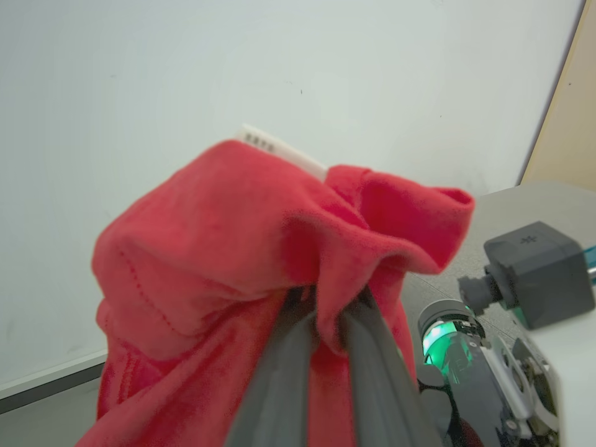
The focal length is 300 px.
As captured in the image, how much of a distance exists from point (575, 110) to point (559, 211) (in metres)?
0.763

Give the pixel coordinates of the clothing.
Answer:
[222, 248]

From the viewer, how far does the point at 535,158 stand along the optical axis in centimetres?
136.0

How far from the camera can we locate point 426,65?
0.881 metres

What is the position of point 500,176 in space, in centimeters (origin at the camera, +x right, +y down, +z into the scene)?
(100.5, -23.8, 142.6)

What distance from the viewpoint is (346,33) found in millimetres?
707

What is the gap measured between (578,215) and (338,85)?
75.8 centimetres

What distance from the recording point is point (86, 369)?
2.178 feet

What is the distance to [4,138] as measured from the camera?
470 millimetres

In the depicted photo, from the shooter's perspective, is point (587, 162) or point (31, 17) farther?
point (587, 162)

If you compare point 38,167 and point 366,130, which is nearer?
point 38,167

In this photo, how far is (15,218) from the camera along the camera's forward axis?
0.512 m

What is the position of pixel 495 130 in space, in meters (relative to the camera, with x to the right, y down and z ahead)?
(0.843, -0.400, 1.234)

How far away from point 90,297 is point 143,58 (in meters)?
0.463

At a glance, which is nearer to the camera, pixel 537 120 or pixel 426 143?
pixel 426 143

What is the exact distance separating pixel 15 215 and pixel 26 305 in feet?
0.576

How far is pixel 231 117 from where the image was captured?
64.5 centimetres

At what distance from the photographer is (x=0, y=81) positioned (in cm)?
44.5
